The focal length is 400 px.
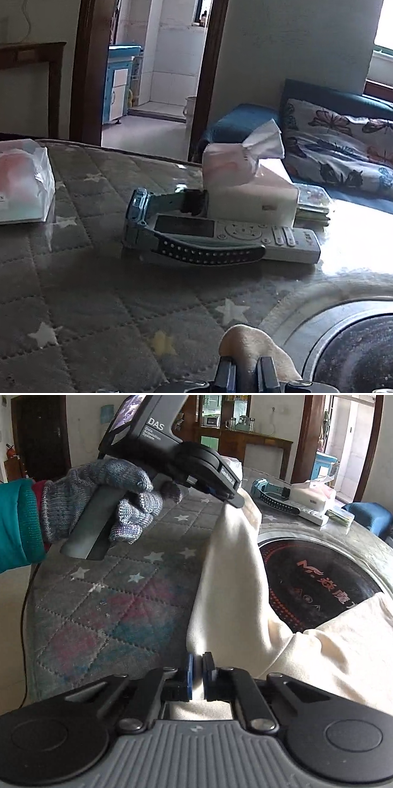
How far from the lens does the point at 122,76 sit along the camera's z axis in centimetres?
304.1

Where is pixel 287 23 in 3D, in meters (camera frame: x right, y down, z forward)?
(0.418, -0.874, 1.806)

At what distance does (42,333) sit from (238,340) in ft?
0.461

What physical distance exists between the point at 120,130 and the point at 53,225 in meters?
2.804

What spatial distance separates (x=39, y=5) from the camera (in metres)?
1.987

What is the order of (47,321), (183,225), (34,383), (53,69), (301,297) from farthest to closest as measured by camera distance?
(53,69) → (183,225) → (301,297) → (47,321) → (34,383)

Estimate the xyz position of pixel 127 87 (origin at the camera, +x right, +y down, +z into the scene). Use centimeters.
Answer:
(-59.4, -94.4, 327.0)

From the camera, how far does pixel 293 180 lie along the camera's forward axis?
150.5 centimetres

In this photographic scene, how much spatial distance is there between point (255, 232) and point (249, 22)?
176.5 cm

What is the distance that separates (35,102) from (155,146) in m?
0.890

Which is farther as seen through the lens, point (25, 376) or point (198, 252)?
point (198, 252)

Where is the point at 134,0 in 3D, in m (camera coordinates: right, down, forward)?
(-0.642, -1.938, 3.533)

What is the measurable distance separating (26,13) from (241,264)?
230.4 cm

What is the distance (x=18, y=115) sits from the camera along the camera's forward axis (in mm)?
2172

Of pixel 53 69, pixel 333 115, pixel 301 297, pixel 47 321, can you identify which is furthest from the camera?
pixel 53 69

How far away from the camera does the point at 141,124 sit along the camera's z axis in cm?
328.4

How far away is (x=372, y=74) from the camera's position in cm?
229.7

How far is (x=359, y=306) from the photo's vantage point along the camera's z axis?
291mm

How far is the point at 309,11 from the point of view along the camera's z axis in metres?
1.763

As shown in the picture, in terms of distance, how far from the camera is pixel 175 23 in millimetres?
3648

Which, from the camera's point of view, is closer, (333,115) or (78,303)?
(78,303)

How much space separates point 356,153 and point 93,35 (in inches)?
59.16

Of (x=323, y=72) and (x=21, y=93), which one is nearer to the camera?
(x=323, y=72)
